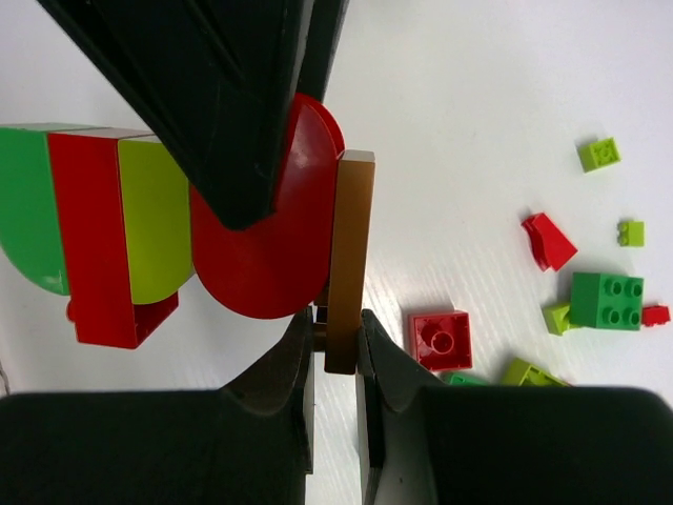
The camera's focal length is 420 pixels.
[request] Across, is the red lego at [552, 247] bigger than 0.85 cm?
[reply] yep
[request] Could you tell me whether the green brick at [606, 300] would fit into a gap 8 cm wide?
[reply] yep
[request] The red lego at [552, 247] length in centimetres?
[reply] 3.4 cm
[request] Using depth, how far is the green brick at [606, 300] from the red lego at [552, 247] in centimetres?
[reply] 4.1 cm
